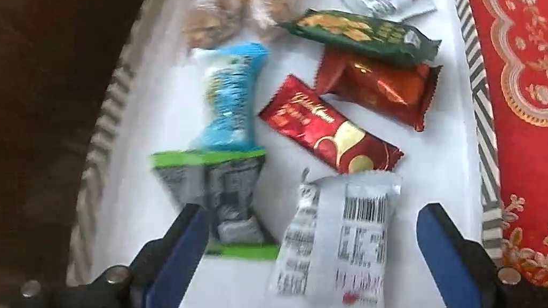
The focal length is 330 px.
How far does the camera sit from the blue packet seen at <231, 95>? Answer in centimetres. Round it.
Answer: around 18 centimetres
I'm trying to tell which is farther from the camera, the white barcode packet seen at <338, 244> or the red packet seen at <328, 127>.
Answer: the red packet
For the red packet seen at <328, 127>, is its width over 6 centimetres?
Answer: no
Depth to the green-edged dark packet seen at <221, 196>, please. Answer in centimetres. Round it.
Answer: around 15 centimetres
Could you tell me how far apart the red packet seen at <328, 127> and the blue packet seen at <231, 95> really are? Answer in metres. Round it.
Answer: around 0.06 metres
